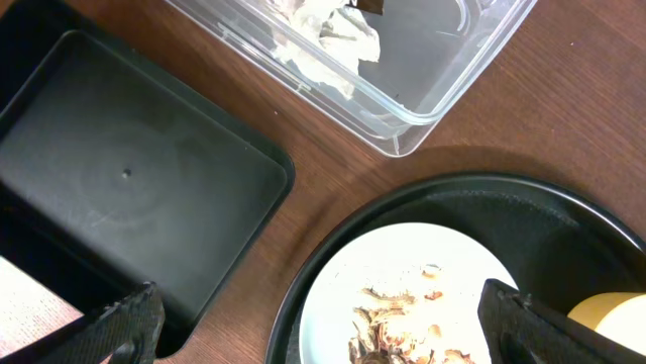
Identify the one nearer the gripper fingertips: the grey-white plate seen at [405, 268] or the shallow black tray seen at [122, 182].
The grey-white plate
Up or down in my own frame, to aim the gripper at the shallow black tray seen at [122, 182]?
Down
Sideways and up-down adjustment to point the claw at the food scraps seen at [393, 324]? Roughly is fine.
6 cm to the right and 15 cm down
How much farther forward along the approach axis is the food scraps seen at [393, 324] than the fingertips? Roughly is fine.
Approximately 12 cm
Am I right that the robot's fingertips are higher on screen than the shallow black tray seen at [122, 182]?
No
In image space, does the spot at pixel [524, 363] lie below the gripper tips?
Yes
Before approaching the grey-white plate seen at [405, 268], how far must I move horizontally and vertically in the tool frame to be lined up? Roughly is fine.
7 cm to the right and 12 cm down
